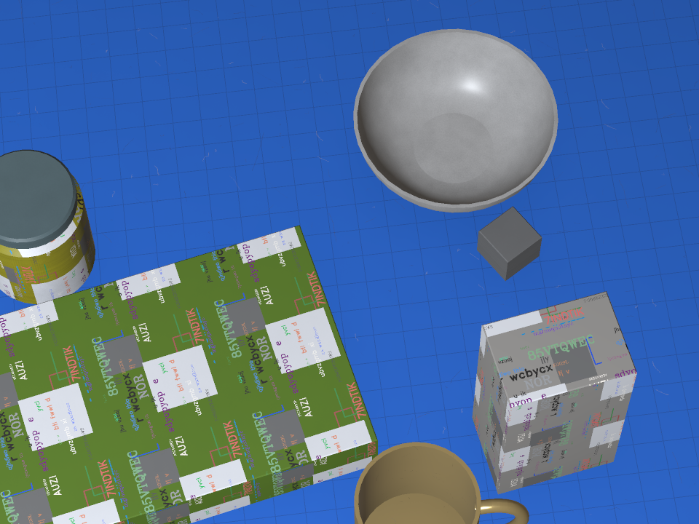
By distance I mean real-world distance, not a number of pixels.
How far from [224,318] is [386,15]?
1.065ft

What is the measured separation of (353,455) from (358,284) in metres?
0.159

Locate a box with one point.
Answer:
[552, 391]

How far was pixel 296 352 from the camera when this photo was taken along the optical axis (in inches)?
68.21

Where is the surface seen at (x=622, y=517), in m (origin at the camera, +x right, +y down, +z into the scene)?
(0.203, 0.190, 1.728)

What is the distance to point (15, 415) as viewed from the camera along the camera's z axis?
171.3cm

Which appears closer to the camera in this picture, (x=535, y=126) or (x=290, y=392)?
(x=290, y=392)

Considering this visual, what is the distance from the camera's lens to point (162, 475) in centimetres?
169.2

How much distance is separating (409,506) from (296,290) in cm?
18.3

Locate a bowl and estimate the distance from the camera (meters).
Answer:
(455, 120), 1.870 meters

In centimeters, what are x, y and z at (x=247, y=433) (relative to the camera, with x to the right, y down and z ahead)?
(-7.4, 12.6, 170.5)

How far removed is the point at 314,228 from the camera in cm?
183.4

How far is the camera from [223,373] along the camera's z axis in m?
1.726

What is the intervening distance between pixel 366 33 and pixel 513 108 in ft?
0.470

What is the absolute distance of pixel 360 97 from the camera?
182.4 centimetres

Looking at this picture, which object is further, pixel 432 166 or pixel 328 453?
pixel 432 166

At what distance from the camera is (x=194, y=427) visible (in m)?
1.708

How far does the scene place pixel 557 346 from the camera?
62.91 inches

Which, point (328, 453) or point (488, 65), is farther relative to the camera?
point (488, 65)
